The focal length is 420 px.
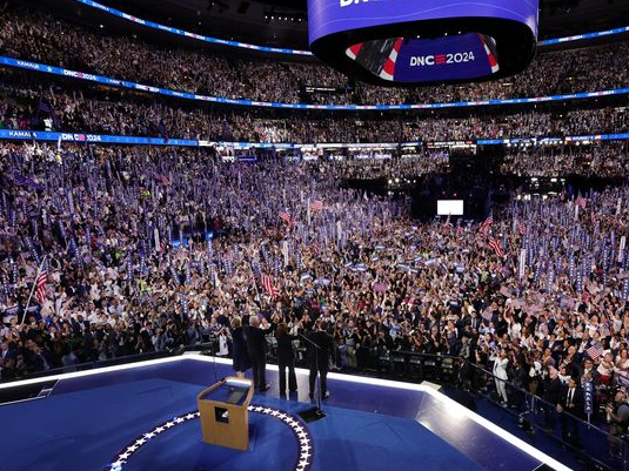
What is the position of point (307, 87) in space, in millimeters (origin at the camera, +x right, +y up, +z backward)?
(-445, 14440, -42582)

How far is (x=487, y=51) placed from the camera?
7.45 meters

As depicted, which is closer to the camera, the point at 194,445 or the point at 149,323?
the point at 194,445

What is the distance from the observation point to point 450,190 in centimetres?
3415

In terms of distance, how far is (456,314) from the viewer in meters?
12.0

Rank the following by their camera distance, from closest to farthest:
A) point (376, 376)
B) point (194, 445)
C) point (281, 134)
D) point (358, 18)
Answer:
point (358, 18)
point (194, 445)
point (376, 376)
point (281, 134)

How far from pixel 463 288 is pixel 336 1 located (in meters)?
10.7

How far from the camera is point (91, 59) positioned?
30245 mm

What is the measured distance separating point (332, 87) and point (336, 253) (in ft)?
91.8

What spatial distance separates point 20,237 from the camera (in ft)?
54.0

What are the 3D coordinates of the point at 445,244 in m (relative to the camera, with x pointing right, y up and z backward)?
(6.52, -0.47, -20.39)

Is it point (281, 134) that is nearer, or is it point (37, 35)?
point (37, 35)

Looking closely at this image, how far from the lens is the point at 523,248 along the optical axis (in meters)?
15.3

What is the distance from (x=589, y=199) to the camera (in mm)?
27147

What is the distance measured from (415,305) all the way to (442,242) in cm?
942

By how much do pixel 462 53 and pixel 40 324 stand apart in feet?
41.7

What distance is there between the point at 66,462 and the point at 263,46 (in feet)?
131

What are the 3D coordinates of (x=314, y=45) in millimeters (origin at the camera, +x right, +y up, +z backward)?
(39, 2852, -6549)

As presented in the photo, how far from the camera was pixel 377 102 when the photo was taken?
42431 mm

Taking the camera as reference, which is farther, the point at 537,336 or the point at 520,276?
the point at 520,276

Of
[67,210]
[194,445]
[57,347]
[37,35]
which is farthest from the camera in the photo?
[37,35]

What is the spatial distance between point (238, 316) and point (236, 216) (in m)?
13.6

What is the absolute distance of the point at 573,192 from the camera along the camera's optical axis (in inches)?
1208
